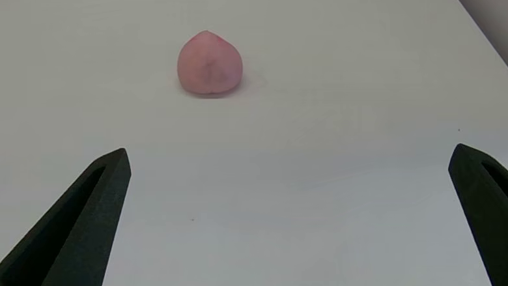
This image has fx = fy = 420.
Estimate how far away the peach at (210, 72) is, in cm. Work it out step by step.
True size ≈ 6.2 cm
Opposite edges: (210, 31), (210, 96)
Size in the image = 96 - 31 = 65 px
Distance = focal length × true size / size in the image = 420 × 6.2 / 65 = 40.1 cm
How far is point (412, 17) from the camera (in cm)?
52.0
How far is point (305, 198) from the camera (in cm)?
31.9
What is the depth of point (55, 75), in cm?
44.6
